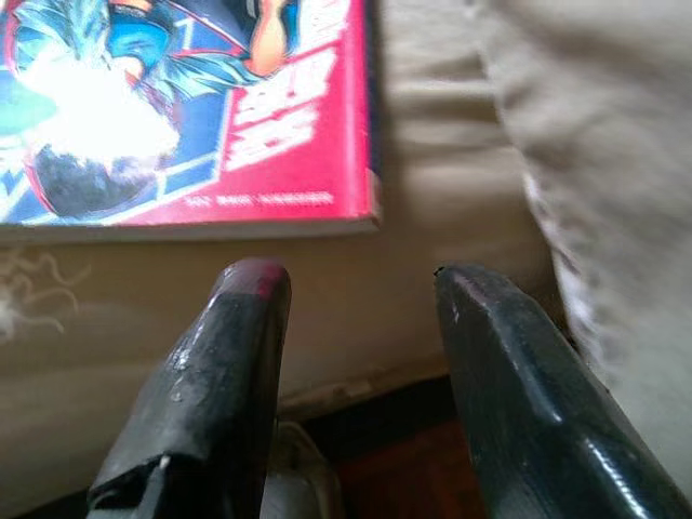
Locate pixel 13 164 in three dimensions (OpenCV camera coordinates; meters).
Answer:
(-0.115, -0.032, 0.151)

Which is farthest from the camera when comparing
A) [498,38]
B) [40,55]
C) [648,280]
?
[40,55]

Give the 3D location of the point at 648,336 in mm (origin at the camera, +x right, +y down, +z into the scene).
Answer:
(84, 22, 117)

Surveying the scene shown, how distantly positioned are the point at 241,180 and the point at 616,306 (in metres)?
0.122

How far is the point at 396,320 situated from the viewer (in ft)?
0.539

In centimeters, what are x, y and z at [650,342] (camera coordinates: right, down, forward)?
(8.5, 2.4, 11.7)

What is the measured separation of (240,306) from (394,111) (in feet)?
0.362

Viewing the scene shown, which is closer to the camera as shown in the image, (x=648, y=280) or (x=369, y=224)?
(x=648, y=280)

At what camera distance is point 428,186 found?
5.96 inches

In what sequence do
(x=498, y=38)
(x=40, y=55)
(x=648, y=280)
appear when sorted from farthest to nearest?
(x=40, y=55) → (x=498, y=38) → (x=648, y=280)

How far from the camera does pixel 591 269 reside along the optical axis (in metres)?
0.131

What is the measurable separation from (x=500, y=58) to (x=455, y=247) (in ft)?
0.211

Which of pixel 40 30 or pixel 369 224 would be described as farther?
pixel 40 30

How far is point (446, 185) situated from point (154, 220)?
0.099 metres

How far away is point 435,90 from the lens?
15.5 cm

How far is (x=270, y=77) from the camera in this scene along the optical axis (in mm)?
156

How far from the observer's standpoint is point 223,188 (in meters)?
0.141

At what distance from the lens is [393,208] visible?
15.1cm

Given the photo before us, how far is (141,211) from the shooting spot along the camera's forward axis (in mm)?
140

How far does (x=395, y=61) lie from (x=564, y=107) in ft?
0.217

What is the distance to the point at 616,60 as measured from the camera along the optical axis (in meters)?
0.108

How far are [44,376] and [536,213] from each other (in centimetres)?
18.0
